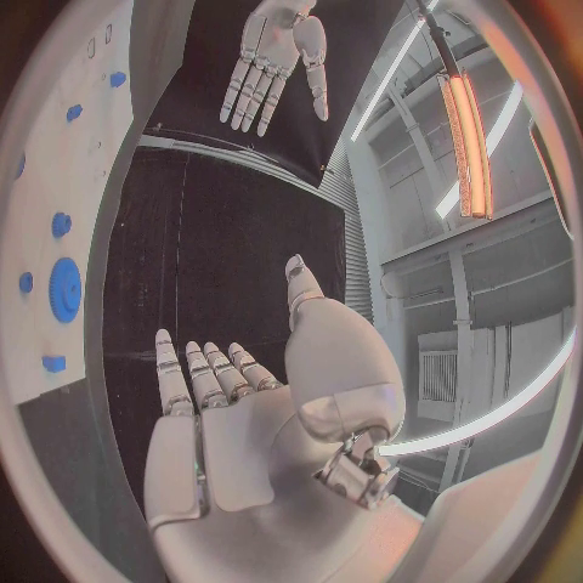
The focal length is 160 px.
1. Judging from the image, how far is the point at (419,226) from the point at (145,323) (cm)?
As the crow flies, the point at (419,226) to the point at (145,323) is 295.3 cm.
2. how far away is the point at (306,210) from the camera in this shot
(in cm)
The point at (306,210) appears at a camera distance of 111.0 cm.
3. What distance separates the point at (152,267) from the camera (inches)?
From the lens, the point at (152,267) is about 25.6 in away.
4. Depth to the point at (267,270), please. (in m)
The point at (267,270) appears at a camera distance of 0.961 m.
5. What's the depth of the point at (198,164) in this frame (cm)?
From where the picture was taken, the point at (198,164) is about 74.6 cm away.
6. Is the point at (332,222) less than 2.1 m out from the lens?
Yes
